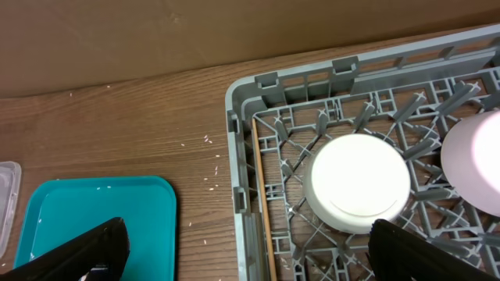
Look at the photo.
Q1. Compared with the spot now at the image centre, does the pinkish bowl at (476, 160) slip out of the picture later or earlier when the camera turns left?
A1. earlier

Q2. Hit the white bowl at (360, 183) sideways toward the nearest side edge of the frame. Which way is that, left or right?
A2. right

